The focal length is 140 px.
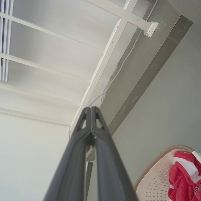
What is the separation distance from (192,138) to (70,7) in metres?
0.881

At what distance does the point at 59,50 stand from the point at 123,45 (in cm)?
43.9

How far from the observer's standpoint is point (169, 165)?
424mm

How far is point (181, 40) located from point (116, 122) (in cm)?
53.1

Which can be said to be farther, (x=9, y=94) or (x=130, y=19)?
(x=9, y=94)

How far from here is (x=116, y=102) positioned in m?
0.859

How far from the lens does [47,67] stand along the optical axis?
2.392 ft

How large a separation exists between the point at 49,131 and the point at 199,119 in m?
0.885

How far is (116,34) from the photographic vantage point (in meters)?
0.691

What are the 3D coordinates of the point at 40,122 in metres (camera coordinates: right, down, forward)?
(-0.437, 0.160, 0.965)

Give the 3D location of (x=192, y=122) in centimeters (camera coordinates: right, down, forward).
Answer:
(31.6, 7.7, 50.5)

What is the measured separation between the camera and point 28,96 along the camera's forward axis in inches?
37.34

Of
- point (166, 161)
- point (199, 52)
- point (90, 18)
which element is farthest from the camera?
point (90, 18)

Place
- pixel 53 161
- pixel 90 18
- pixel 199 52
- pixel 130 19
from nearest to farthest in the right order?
pixel 199 52 → pixel 130 19 → pixel 90 18 → pixel 53 161

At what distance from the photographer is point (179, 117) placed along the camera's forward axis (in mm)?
554

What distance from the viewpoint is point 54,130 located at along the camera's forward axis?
3.297 feet

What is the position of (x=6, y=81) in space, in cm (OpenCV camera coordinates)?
(-66.3, -13.2, 90.1)

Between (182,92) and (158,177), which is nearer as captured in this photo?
(158,177)

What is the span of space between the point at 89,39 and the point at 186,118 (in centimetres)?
71.9

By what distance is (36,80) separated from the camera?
0.982 metres

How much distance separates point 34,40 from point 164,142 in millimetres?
925

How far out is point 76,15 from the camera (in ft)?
2.666

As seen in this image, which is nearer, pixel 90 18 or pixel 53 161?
pixel 90 18
